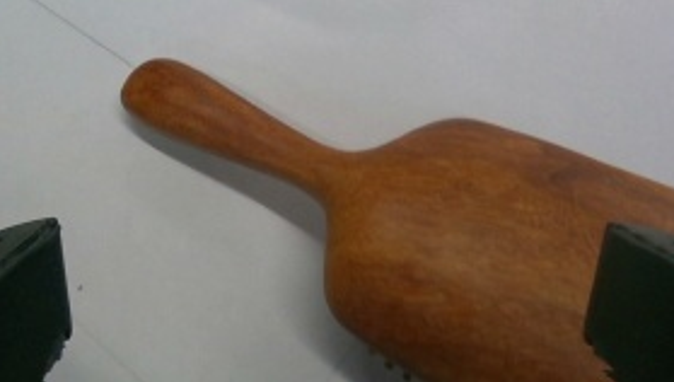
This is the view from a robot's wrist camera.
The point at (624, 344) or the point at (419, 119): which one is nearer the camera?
the point at (624, 344)
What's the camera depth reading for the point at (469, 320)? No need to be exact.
14 cm
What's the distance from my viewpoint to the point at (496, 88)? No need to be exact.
22 cm
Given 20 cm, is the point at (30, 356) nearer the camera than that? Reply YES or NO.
YES
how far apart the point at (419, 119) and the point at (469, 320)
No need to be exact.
10 cm
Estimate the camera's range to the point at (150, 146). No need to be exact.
21 cm
